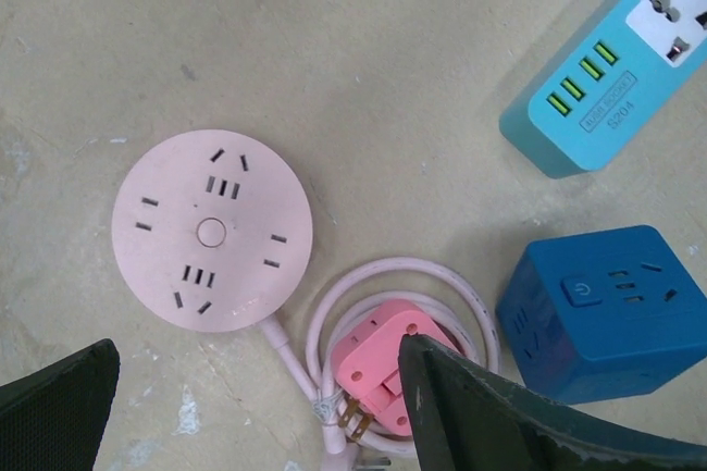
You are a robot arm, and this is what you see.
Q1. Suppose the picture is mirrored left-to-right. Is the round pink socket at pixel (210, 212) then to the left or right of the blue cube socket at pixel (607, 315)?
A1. right

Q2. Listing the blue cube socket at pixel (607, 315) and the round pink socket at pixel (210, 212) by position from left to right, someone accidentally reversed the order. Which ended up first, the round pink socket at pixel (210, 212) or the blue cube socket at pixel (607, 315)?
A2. the blue cube socket

